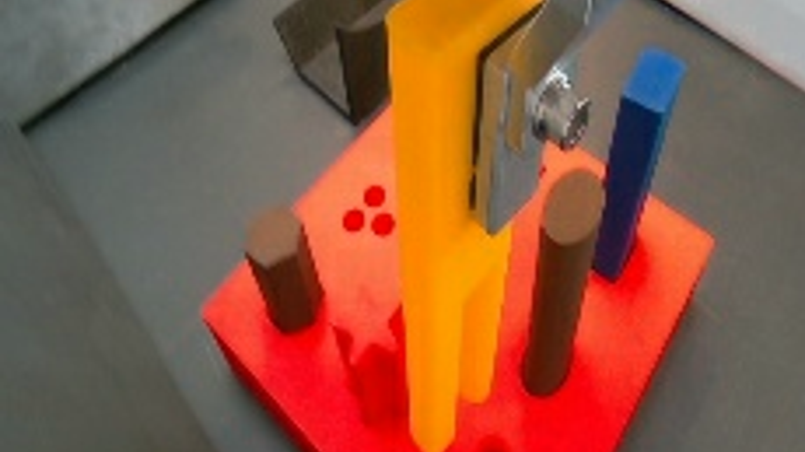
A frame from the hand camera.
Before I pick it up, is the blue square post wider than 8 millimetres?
Yes

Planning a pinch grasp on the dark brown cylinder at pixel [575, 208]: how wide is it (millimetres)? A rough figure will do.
20

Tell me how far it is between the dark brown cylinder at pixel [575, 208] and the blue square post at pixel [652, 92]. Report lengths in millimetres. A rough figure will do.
69

